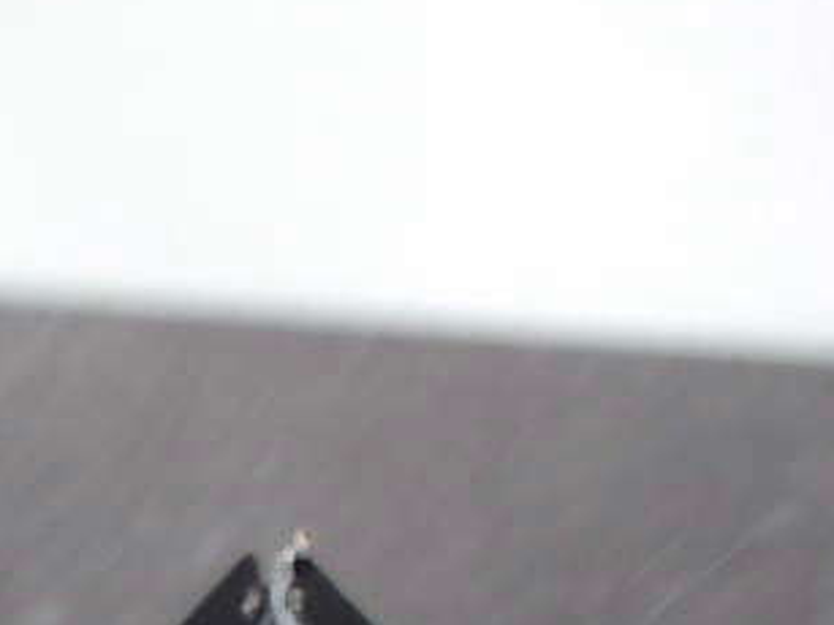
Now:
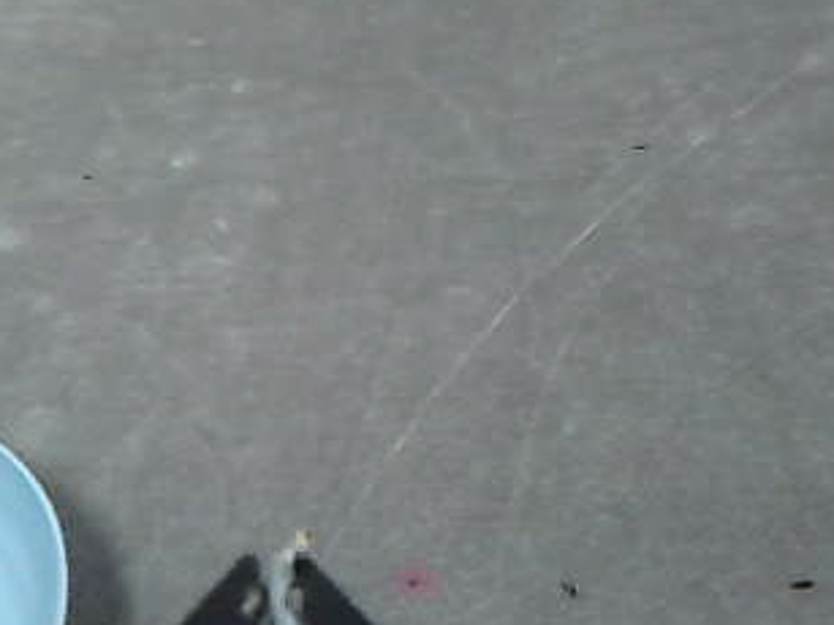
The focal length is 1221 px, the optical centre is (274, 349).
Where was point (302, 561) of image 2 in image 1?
on the gripper
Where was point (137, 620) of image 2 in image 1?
out of view
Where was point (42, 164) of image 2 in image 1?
[84, 533]
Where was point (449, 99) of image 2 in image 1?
[452, 512]
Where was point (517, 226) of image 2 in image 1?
out of view
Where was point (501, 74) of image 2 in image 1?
[500, 490]
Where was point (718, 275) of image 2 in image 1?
out of view
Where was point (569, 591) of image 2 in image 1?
out of view
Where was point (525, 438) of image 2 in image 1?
out of view
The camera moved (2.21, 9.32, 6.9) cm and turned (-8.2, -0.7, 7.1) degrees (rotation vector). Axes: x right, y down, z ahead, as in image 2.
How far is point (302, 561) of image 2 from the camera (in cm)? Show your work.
Same point in image 1: it moves with the camera, so can't triangulate
Depth by eye: about 13.8 cm
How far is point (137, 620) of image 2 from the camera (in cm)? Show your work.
Same point in image 1: out of view, so can't triangulate
Depth by eye: about 29.7 cm
